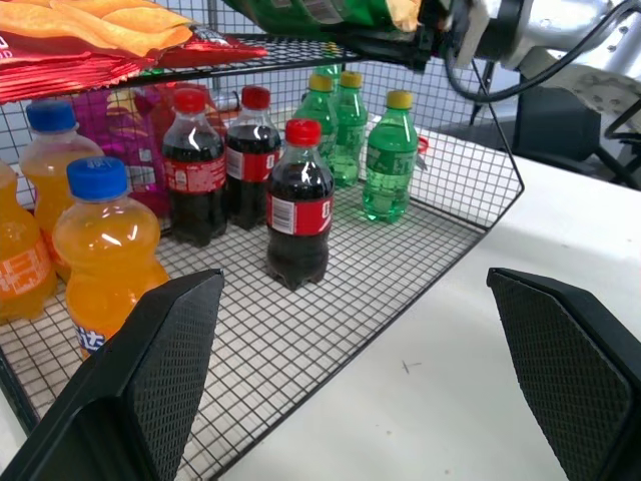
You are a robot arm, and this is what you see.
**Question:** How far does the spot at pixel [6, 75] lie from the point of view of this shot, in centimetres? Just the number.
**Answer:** 13.7

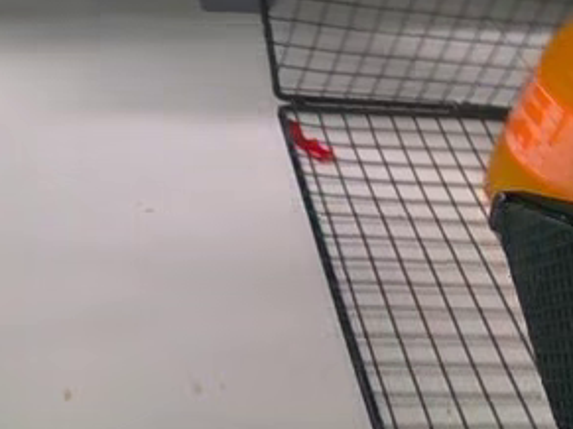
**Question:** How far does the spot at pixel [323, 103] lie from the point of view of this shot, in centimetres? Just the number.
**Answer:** 38.9

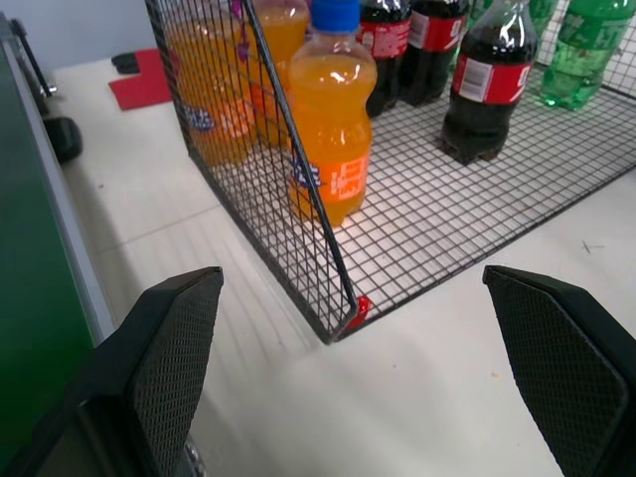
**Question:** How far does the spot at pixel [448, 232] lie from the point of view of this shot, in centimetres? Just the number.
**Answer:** 31.2

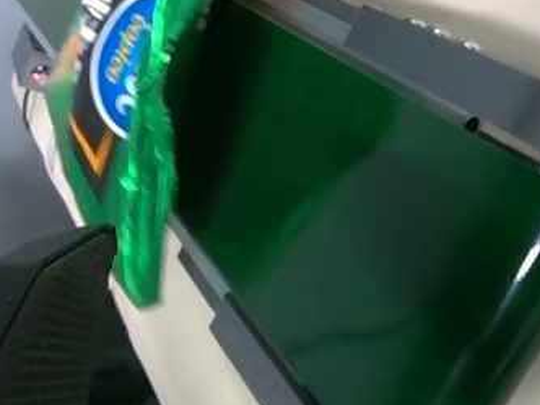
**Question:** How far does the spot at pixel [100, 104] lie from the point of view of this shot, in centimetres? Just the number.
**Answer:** 20.9

